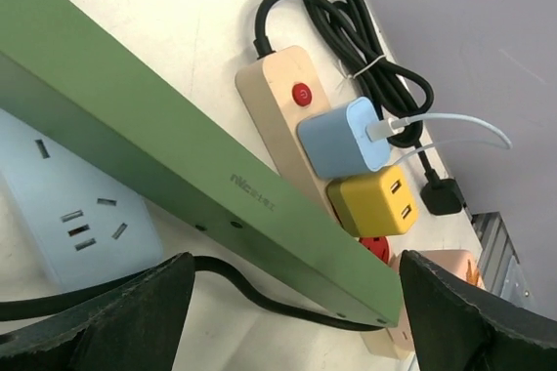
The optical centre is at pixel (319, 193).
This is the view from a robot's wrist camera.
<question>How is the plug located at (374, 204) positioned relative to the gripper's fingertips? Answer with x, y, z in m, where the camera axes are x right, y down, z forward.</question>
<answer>[0.042, -0.018, 0.082]</answer>
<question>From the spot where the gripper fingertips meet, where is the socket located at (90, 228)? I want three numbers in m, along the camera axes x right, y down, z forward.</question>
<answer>[-0.086, -0.010, 0.007]</answer>
